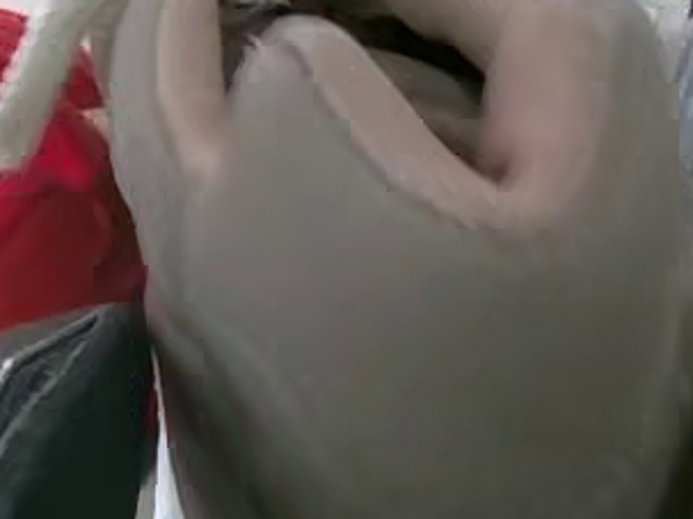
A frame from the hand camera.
How far off is the spot at (275, 33) from whoever took this picture (mm)?
75 mm.
Length of the straight line joining the spot at (554, 248) and the spot at (10, 433) (mm)?
41 mm.
What's the distance from my viewpoint to the spot at (10, 433) (mm)?
66 mm.
distance from camera to the spot at (410, 163) (mm)?
66 mm.
Where along the depth axis is the spot at (211, 236), counting from the camera (mm)?
74 mm.
Depth to the spot at (234, 382), please. Give it in mm.
74 mm.
In the actual world, the spot at (410, 163) is how far from the spot at (591, 334) (mm)?
18 mm.
